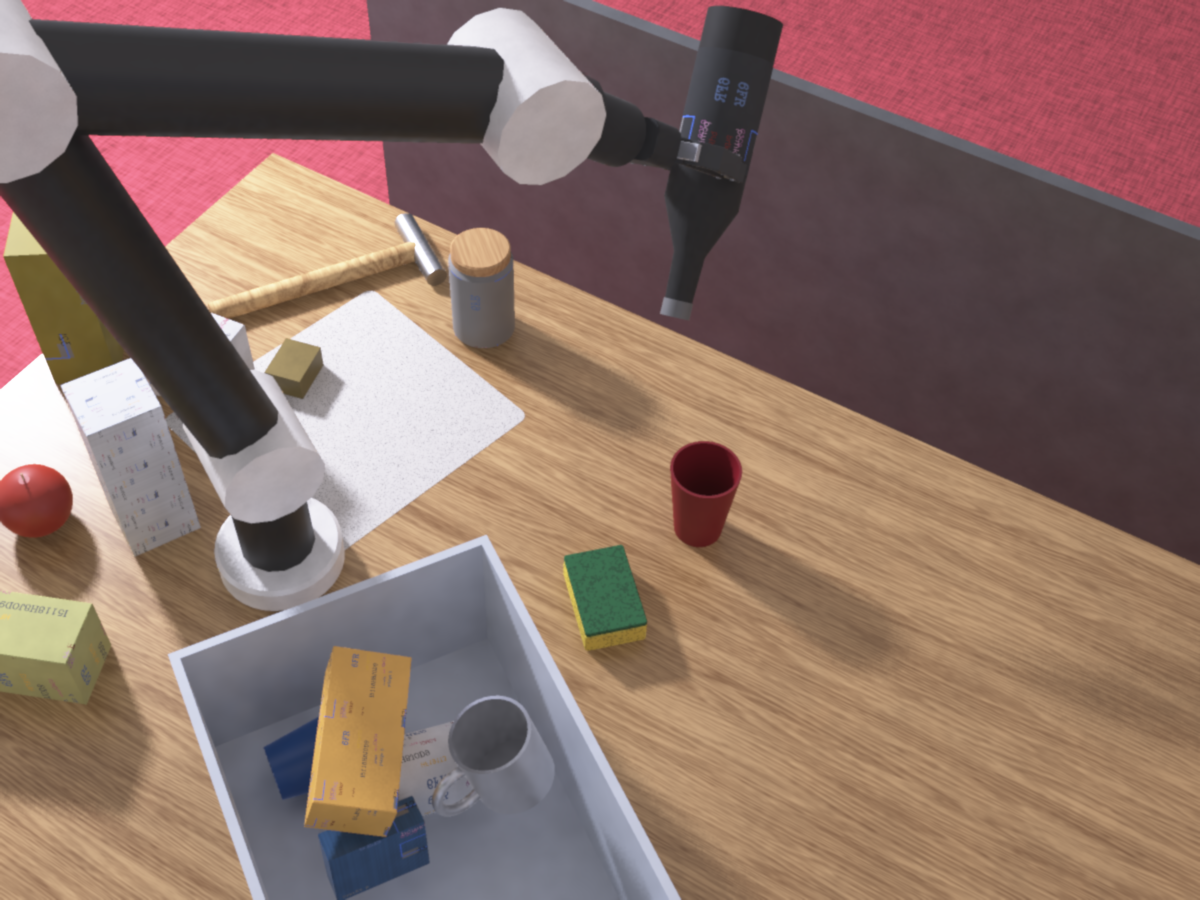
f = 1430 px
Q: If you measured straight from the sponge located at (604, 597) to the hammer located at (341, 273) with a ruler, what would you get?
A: about 0.57 meters
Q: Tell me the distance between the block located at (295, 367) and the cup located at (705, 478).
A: about 0.49 meters
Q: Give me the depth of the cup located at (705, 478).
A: about 1.53 meters
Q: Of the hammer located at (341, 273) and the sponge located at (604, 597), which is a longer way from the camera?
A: the hammer
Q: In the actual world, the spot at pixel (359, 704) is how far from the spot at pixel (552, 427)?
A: about 0.51 meters
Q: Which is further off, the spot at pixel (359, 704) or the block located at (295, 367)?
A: the block located at (295, 367)
